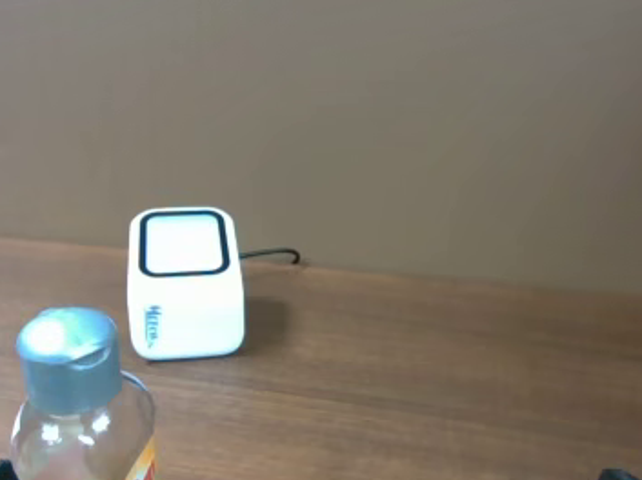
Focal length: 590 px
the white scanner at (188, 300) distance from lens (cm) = 45.3
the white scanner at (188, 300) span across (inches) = 3.5
